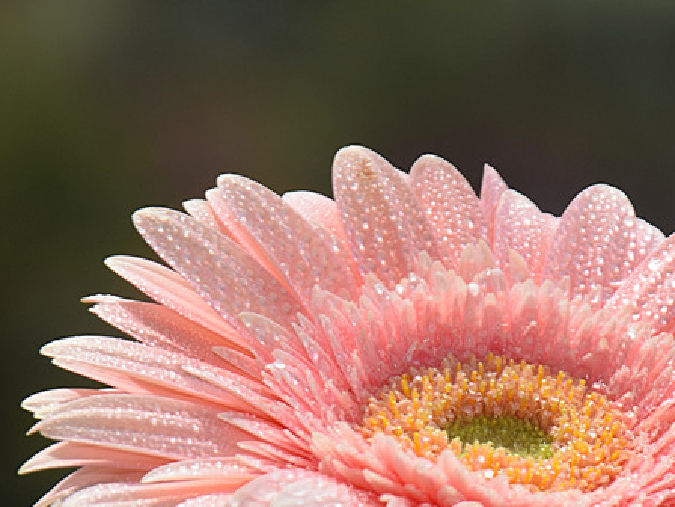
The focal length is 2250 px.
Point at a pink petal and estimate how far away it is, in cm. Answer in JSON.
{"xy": [143, 426], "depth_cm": 22.9}
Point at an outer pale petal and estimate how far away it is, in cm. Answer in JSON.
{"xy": [216, 266], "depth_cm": 24.5}
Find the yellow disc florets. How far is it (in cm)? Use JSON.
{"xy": [505, 423], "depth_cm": 26.3}
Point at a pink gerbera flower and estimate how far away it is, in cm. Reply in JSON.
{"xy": [497, 457], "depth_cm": 25.3}
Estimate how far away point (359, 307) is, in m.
0.26
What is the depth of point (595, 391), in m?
0.27
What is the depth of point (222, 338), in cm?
24.7
